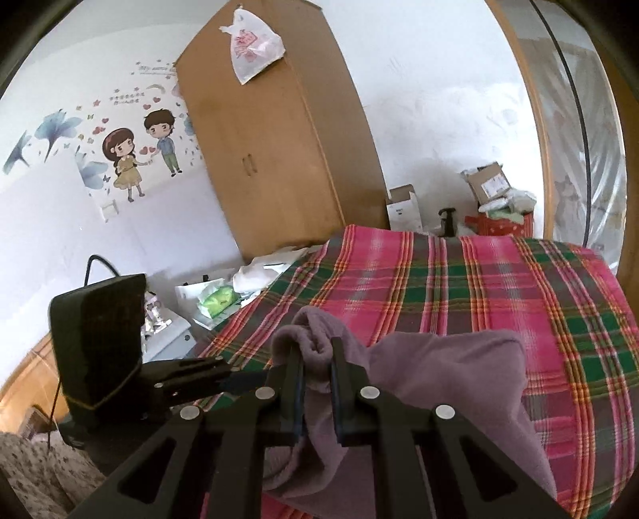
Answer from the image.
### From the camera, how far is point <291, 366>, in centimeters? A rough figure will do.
9 centimeters.

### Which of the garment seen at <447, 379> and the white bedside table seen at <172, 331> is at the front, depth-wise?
The garment.

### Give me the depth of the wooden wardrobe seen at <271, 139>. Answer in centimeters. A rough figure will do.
93 centimeters.

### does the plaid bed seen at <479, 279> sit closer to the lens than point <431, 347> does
No.

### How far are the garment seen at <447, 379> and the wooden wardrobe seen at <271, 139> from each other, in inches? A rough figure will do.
42 inches.

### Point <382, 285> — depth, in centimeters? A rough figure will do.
44 centimeters.

